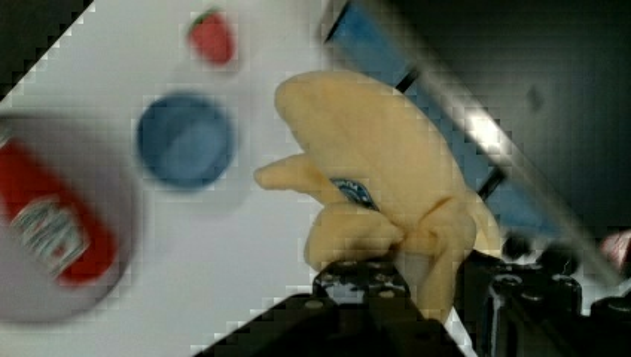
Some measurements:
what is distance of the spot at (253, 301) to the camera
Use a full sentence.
In this image, the depth of the spot at (253, 301) is roughly 0.53 meters.

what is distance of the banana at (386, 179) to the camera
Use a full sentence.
In this image, the depth of the banana at (386, 179) is roughly 0.15 meters.

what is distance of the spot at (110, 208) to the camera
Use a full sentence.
In this image, the depth of the spot at (110, 208) is roughly 0.52 meters.

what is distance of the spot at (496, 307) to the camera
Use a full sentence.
In this image, the depth of the spot at (496, 307) is roughly 0.13 meters.

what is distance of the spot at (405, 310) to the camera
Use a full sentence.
In this image, the depth of the spot at (405, 310) is roughly 0.11 meters.

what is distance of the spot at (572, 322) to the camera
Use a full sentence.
In this image, the depth of the spot at (572, 322) is roughly 0.10 meters.

